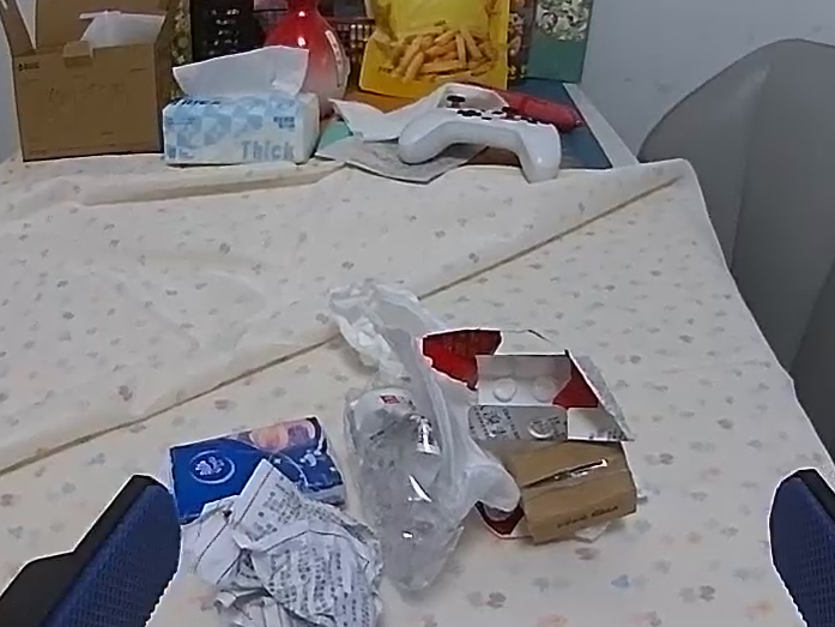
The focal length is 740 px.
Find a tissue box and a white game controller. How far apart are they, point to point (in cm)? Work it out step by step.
Tissue box: pixel (206, 131), depth ~ 64.8 cm
White game controller: pixel (532, 142), depth ~ 68.1 cm
Gap in the image plane ~ 30.4 cm
Depth gap = 68.1 - 64.8 = 3.3 cm
Straight-line distance = sqrt(gap in the image plane**2 + depth gap**2) = sqrt(30.4**2 + 3.3**2) = 30.6 cm
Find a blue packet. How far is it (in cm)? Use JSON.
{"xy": [206, 471], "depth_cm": 30.1}
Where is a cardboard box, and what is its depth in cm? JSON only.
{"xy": [80, 98], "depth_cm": 65.5}
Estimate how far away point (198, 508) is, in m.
0.28
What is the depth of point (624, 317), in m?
0.49
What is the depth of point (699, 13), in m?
1.11
